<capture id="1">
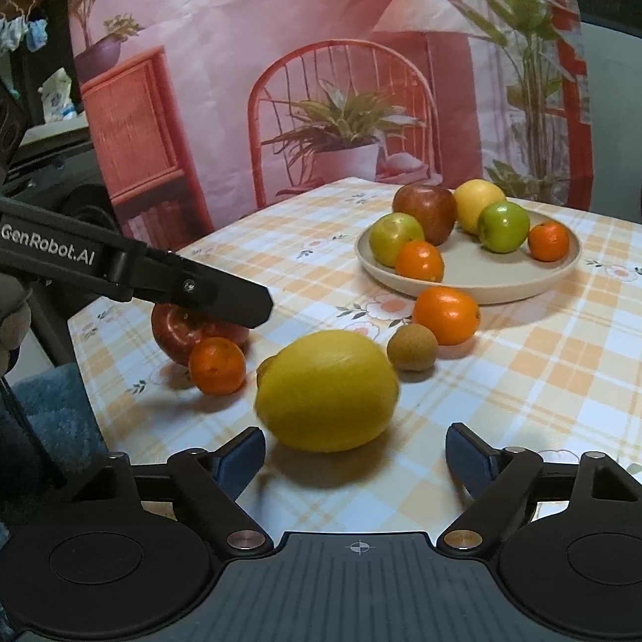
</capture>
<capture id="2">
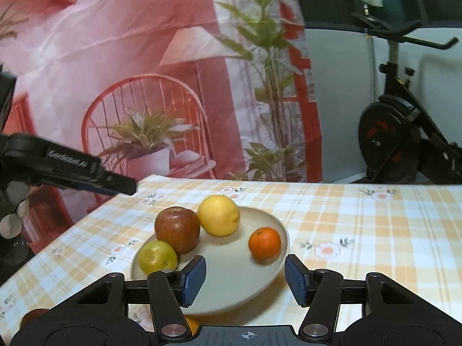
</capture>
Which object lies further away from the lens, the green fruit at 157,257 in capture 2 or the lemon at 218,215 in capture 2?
the lemon

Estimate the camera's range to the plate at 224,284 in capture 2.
254 millimetres

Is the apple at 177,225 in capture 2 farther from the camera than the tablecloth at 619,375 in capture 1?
yes

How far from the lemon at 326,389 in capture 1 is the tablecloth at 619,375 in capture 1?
169 millimetres

